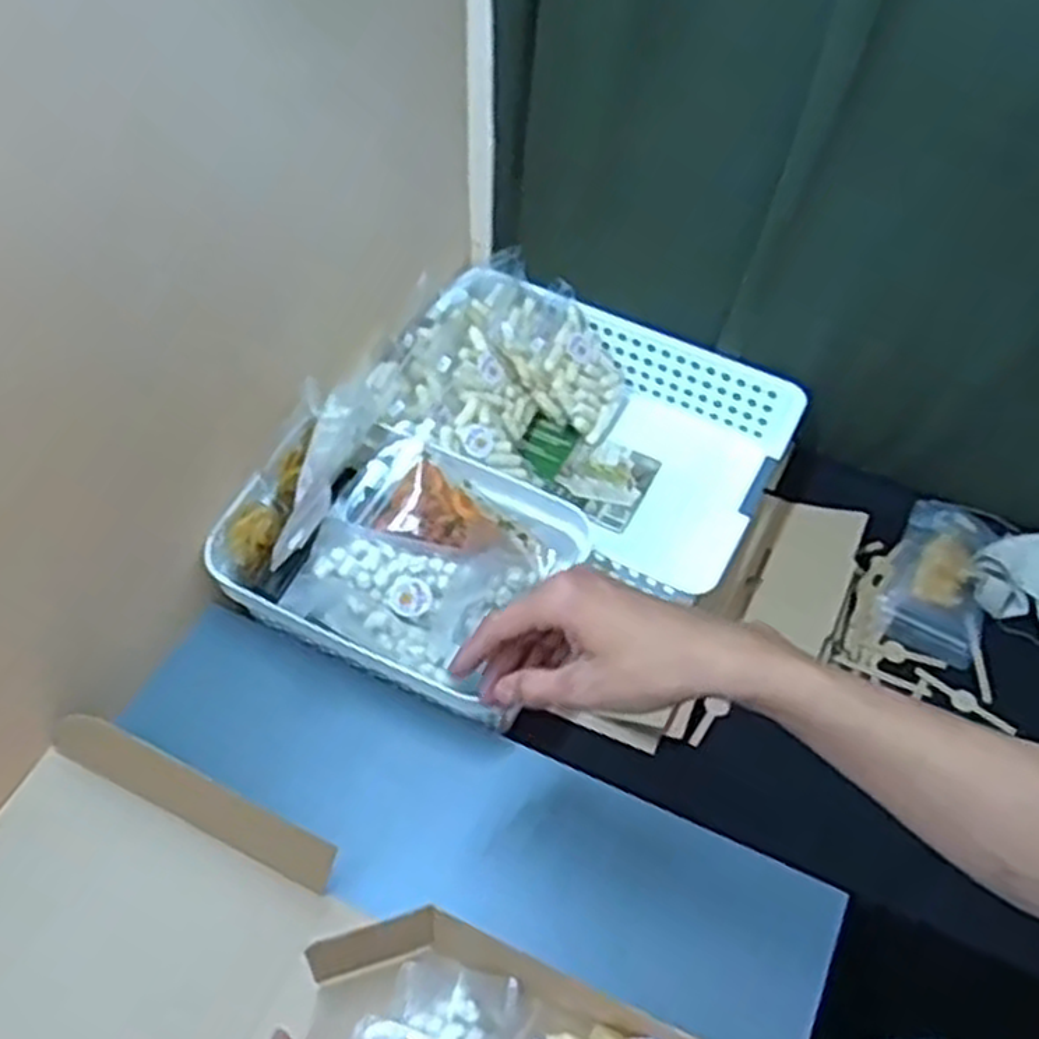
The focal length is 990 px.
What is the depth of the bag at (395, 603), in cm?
70.7
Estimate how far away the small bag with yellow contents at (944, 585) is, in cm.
87.5
